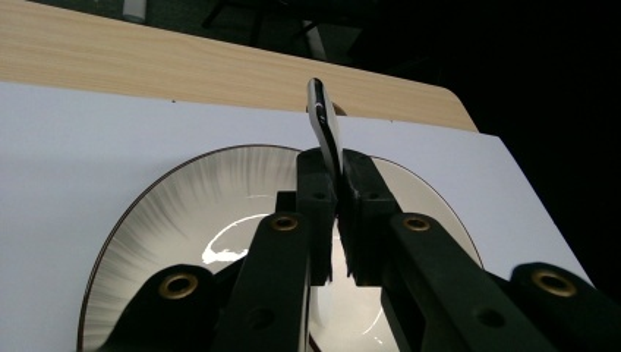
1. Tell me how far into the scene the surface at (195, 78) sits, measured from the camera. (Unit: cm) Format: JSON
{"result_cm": 27.6}
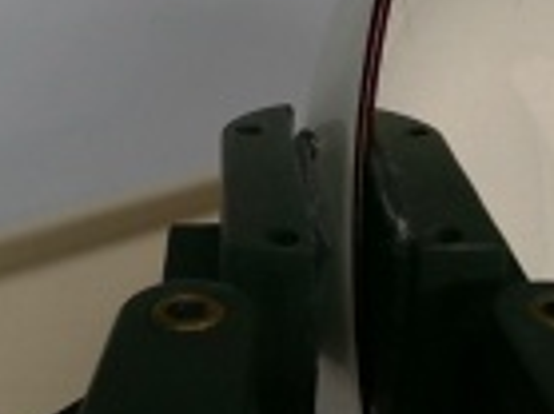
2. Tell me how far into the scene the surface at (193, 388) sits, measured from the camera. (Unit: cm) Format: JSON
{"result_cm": 6.7}
